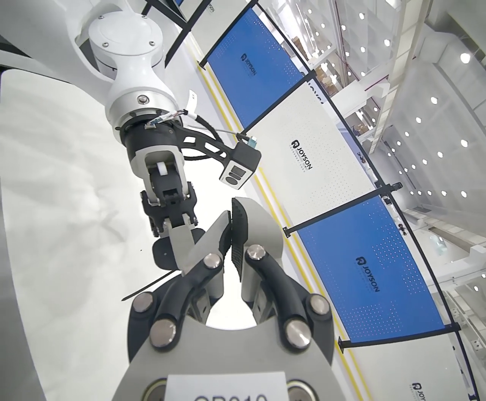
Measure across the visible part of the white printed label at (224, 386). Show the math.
True size ≈ 3.2 cm
Edges: (166, 386), (286, 386)
Size in the image = 286 - 166 = 120 px
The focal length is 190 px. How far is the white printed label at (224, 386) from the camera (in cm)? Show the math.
Distance from the camera = focal length * true size / size in the image = 190 * 3.2 / 120 = 5.1 cm
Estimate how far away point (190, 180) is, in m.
0.48
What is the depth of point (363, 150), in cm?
147.8
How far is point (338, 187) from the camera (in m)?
1.53
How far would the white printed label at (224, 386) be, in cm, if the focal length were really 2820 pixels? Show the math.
Distance from the camera = focal length * true size / size in the image = 2820 * 3.2 / 120 = 75.2 cm
